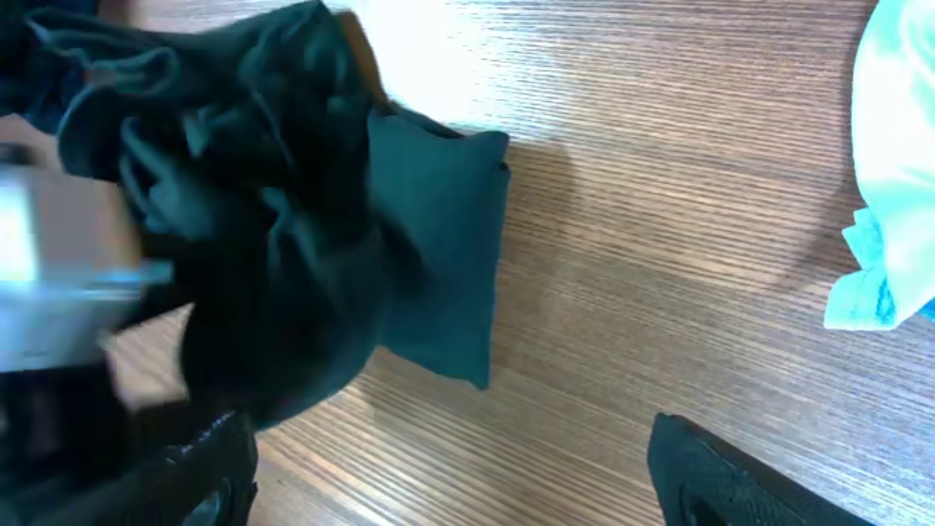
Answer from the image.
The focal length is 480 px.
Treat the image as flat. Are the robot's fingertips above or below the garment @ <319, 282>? below
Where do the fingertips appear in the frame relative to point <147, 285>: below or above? below
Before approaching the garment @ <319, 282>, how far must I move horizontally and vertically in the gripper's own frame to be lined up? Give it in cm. 7.0 left, 3.3 down
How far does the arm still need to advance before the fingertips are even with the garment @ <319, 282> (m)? 0.130
